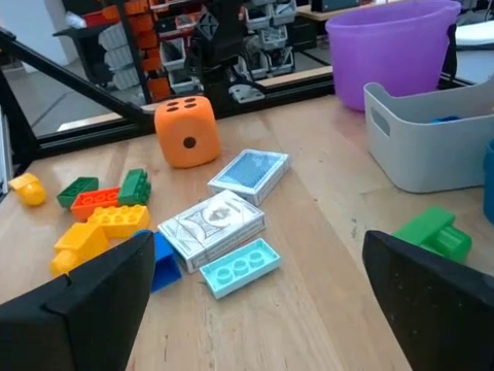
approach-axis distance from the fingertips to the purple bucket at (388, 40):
38.5 centimeters
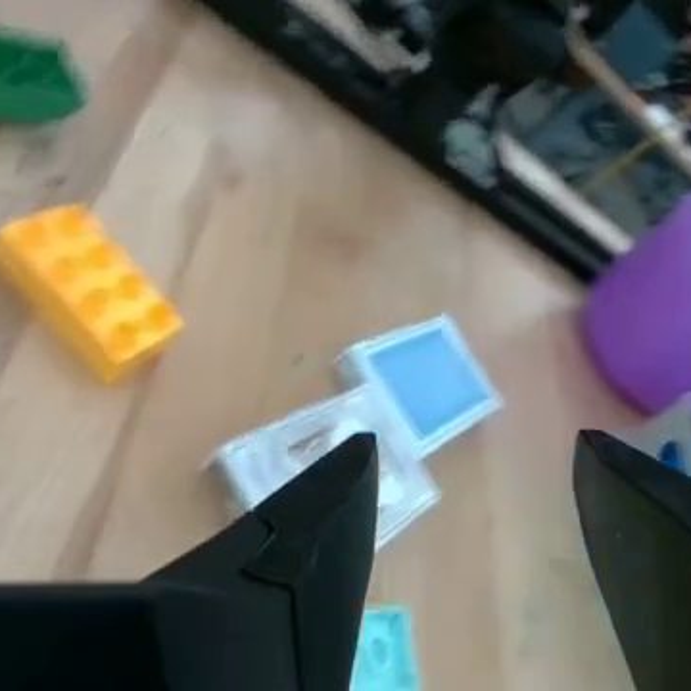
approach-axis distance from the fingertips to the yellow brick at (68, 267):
12.0 centimeters
